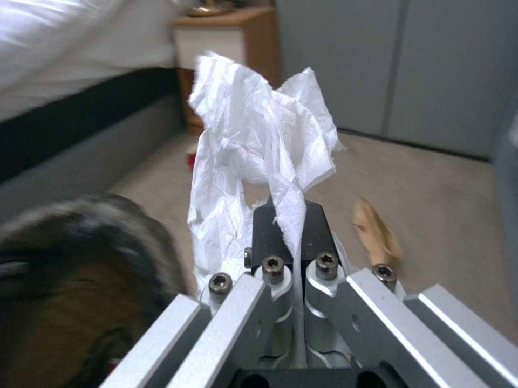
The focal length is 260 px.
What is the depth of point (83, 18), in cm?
81.6
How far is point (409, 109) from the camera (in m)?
1.028
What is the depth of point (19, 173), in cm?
82.6
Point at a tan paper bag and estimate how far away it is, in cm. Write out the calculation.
Pixel: (376, 234)
Endpoints: (360, 240), (388, 228)
Size in the image = sqrt((388 - 360)^2 + (240 - 228)^2) = 30 px
Actual size: about 8.1 cm
Distance from the camera = focal length * actual size / size in the image = 260 * 8.1 / 30 = 70.2 cm
